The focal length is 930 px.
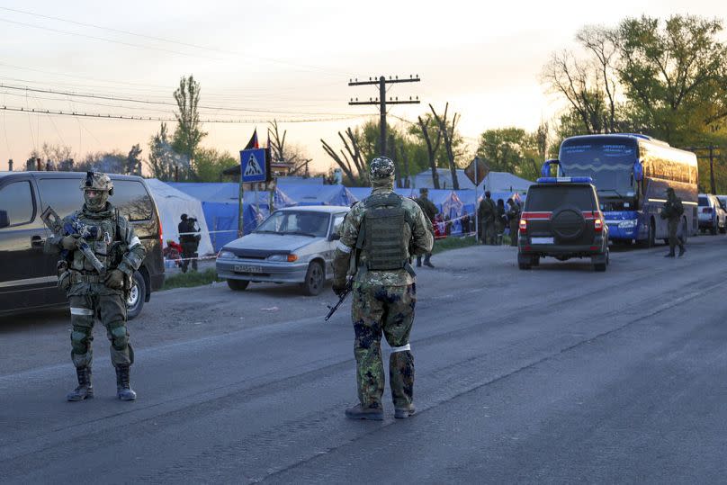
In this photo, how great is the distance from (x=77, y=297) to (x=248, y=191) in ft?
93.3

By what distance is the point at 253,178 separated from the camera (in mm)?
17969

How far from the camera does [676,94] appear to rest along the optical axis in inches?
2507

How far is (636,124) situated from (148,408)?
6310 cm

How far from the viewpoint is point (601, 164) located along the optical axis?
28.1 m

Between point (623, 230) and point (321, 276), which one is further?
point (623, 230)

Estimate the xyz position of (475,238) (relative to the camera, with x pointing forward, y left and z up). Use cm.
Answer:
(3209, -385, 15)

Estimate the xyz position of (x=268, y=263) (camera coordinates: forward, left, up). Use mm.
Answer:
(14891, 1516, -330)

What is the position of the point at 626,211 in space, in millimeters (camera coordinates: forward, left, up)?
(27906, -7875, 942)

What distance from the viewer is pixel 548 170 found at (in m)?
28.6

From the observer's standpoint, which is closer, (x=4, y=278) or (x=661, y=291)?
(x=4, y=278)

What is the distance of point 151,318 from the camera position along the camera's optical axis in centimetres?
1225

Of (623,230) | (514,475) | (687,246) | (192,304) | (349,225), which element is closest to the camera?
(514,475)

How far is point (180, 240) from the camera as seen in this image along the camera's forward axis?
22.7 m

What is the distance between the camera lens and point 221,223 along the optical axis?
31109 mm

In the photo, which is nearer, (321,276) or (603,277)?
(321,276)

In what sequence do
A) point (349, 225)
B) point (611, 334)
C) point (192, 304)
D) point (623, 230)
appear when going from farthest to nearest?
point (623, 230) → point (192, 304) → point (611, 334) → point (349, 225)

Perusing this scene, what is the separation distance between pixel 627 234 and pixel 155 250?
1858cm

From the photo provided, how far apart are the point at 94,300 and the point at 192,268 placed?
15211mm

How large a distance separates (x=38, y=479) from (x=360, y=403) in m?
2.20

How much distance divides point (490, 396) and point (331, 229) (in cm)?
903

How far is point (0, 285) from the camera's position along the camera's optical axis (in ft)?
34.4

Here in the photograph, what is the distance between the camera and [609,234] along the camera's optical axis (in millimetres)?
27922
